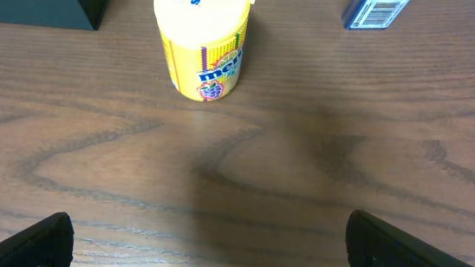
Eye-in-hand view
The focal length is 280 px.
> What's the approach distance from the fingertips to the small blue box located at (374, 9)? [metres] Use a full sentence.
Looking down the gripper's axis, the fingertips are behind the small blue box located at (374, 9) by 0.179 metres.
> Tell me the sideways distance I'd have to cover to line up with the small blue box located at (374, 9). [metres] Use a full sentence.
I need to move sideways to line up with the small blue box located at (374, 9), and the move is 0.138 metres right.
